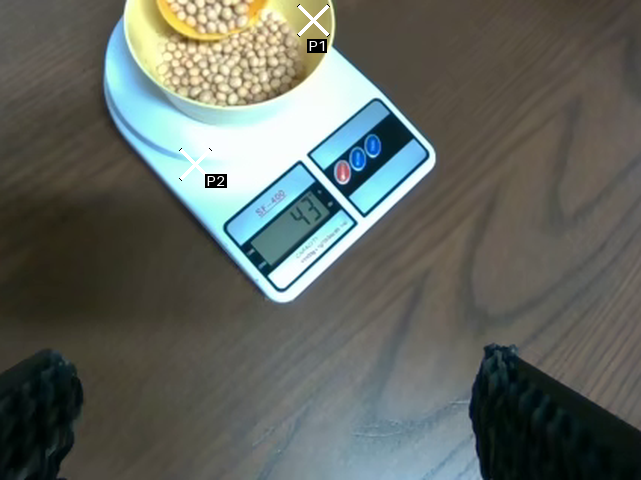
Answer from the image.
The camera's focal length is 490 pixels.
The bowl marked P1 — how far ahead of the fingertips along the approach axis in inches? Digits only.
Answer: 10
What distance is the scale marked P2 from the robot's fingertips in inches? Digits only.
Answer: 9
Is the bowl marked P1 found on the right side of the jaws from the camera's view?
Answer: Yes
